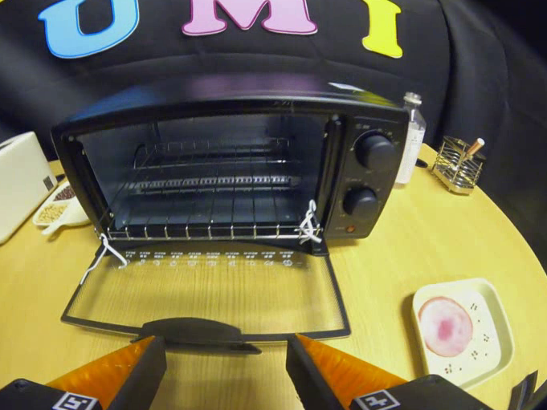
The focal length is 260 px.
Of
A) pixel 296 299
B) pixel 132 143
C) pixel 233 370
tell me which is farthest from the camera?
pixel 132 143

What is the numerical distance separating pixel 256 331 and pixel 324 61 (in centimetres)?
76.6

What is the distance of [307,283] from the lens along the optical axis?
27.5 cm

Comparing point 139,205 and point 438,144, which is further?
point 438,144

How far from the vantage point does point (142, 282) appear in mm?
257

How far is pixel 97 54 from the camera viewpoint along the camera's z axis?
0.486 m

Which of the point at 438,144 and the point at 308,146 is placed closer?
the point at 308,146

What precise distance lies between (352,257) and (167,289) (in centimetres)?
22.3

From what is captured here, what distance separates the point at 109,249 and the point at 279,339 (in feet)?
0.712

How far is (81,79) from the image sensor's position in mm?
515

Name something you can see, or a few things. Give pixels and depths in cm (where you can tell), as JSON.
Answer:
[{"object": "cream square plate", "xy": [487, 359]}, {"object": "toaster oven", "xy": [226, 170]}, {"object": "round pinkish slice", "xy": [445, 325]}, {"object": "small dish", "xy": [60, 205], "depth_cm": 35.0}, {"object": "glass door", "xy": [206, 290]}, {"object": "bottle", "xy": [413, 138], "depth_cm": 39.5}]

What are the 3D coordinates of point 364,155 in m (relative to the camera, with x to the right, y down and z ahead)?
(0.084, -0.053, 0.228)

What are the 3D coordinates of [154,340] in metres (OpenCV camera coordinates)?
(-0.065, 0.088, 0.119)

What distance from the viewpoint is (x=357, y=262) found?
30.3 centimetres

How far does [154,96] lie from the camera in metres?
0.214

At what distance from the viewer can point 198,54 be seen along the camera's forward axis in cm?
57.3

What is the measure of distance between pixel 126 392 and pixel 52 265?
12.58 inches

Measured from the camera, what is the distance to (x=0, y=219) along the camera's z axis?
0.263 m
